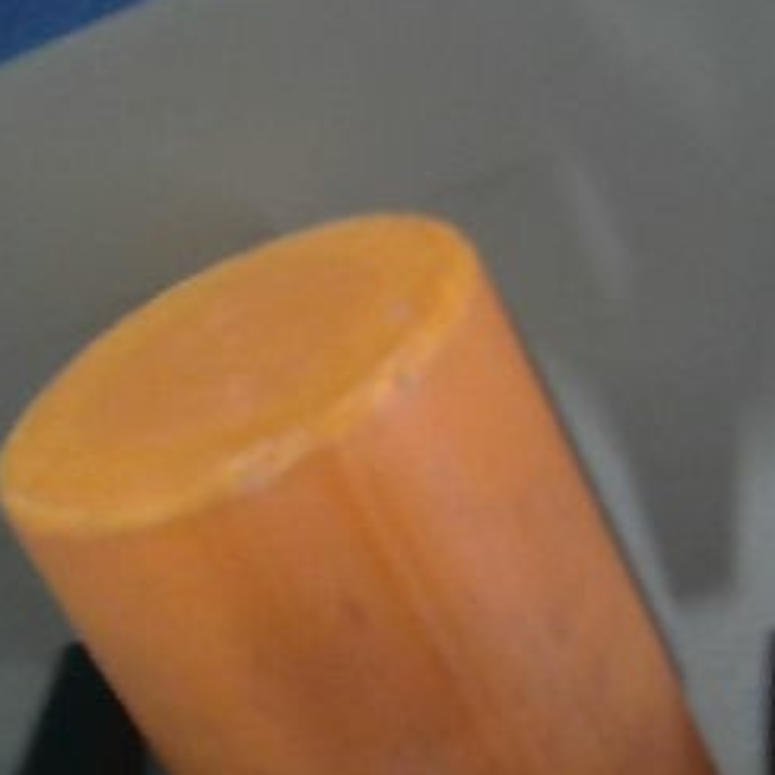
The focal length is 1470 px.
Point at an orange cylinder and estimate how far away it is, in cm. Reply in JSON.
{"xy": [300, 497], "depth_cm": 10.8}
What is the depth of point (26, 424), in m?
0.13
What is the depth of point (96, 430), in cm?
12.4
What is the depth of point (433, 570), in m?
0.11
